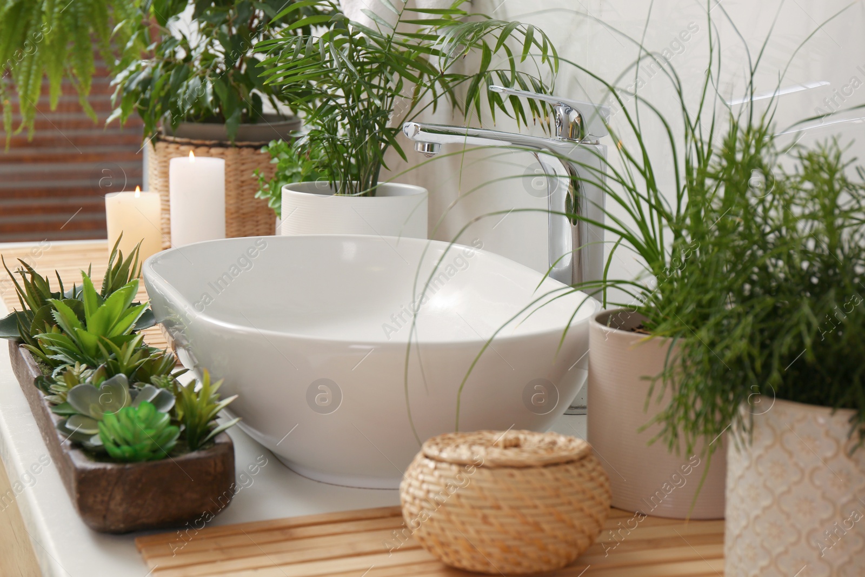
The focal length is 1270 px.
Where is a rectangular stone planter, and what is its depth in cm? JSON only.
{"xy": [132, 481], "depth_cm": 104.0}
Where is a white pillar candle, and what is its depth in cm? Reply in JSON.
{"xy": [197, 199], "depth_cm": 183.4}
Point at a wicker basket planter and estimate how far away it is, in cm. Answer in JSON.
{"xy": [235, 174], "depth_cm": 197.7}
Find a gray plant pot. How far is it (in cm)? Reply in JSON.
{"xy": [243, 131], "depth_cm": 201.5}
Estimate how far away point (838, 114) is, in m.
1.092
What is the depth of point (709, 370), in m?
0.946
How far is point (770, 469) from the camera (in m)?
0.942
